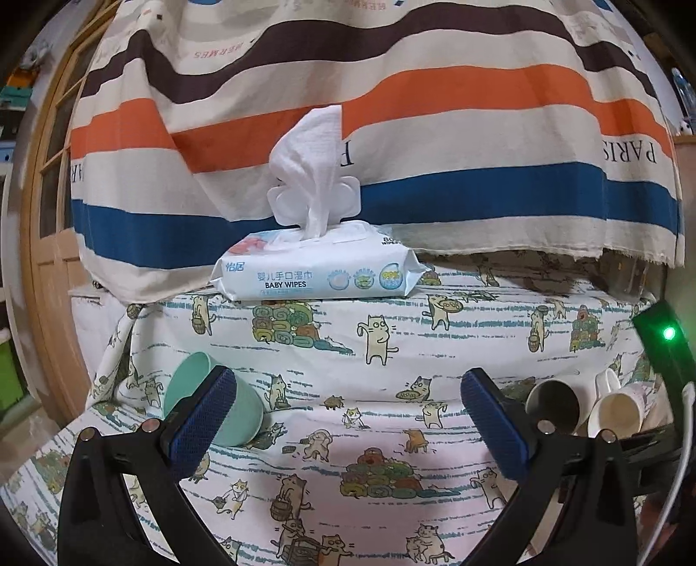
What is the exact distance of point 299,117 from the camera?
27.0 cm

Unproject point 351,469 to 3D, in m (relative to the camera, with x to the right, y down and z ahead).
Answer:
(0.005, 0.173, 0.218)

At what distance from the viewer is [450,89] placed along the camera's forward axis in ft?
0.777

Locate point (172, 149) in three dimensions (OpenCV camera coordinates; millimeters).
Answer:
(-199, -161, 228)

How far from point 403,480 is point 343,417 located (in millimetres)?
114

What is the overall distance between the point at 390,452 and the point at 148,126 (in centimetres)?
44.9

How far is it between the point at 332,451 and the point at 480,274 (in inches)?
11.87

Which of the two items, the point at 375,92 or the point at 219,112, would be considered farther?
the point at 375,92

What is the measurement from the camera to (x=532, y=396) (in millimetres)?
248

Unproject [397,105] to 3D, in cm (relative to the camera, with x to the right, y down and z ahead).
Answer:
(6.2, -22.2, 26.2)

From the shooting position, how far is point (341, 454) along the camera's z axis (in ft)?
0.769

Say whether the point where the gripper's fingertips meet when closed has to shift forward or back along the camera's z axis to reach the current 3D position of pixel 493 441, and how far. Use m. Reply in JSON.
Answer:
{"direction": "back", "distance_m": 0.058}

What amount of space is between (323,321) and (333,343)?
0.025 m

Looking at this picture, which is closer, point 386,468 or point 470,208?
point 386,468

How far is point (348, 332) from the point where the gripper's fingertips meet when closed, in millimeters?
136

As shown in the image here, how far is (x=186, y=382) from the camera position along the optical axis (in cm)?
25.6

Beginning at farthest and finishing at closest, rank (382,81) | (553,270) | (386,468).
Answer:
1. (553,270)
2. (382,81)
3. (386,468)

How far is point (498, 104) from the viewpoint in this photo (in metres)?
0.229

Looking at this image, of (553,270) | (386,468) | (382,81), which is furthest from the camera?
(553,270)

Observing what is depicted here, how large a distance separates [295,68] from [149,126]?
0.184 meters

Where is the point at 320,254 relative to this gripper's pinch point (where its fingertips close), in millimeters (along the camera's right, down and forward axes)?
(-24, -68, 120)

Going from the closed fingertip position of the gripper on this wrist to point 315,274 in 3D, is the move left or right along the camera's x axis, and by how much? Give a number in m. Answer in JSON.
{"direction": "left", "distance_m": 0.029}

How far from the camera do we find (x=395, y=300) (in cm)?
27.0

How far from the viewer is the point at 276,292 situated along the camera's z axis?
10.03 inches

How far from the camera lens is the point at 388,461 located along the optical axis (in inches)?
8.93

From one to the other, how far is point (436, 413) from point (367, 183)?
0.989 feet

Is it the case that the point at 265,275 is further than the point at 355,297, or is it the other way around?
the point at 355,297
